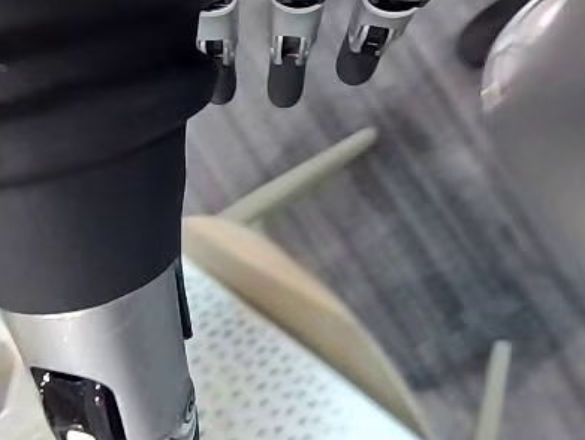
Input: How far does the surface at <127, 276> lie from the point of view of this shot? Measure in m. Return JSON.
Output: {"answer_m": 0.066}
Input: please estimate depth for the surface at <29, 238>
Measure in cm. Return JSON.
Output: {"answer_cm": 5.7}
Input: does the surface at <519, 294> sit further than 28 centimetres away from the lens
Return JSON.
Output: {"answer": true}
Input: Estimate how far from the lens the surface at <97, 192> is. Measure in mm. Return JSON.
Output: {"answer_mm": 57}
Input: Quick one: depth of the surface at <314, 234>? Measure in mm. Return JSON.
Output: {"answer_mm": 729}
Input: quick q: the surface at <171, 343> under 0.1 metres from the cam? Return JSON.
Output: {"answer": true}
